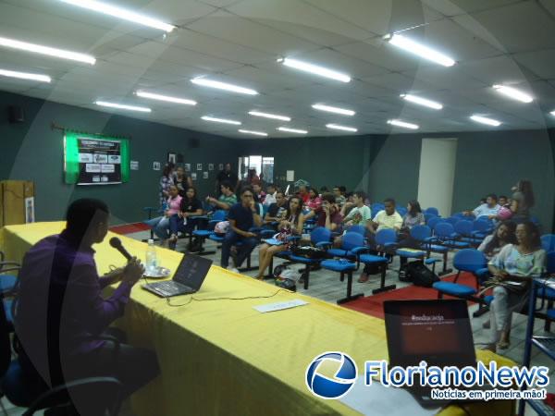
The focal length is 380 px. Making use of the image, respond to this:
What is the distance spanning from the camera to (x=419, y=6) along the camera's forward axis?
3182 millimetres

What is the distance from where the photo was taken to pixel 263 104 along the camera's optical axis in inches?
314

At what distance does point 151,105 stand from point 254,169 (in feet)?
24.0

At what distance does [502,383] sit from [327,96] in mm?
6087

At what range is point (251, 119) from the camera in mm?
10469

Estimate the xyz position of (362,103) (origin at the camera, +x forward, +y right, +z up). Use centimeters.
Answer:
(743, 165, 204)

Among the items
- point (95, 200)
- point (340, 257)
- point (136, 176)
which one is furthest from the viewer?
point (136, 176)

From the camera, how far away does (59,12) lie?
11.8 ft

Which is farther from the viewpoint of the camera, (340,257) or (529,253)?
(340,257)

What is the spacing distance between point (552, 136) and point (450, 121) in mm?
2841

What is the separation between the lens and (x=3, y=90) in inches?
311

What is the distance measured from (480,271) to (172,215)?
5081 mm

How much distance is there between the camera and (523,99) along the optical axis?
21.2 ft

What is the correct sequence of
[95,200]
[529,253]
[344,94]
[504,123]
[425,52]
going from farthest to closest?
[504,123], [344,94], [425,52], [529,253], [95,200]

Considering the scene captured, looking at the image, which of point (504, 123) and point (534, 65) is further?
point (504, 123)

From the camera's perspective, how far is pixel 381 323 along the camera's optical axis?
1.97 m

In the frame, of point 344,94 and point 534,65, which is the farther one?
point 344,94

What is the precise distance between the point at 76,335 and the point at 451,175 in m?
12.2

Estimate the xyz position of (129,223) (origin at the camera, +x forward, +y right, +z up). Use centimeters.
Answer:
(1110, -429, -44)

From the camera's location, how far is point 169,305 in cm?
213

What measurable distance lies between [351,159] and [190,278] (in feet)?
38.0

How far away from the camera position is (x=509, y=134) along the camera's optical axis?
10.4 meters

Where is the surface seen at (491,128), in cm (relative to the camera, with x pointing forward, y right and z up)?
(1035, 581, 215)
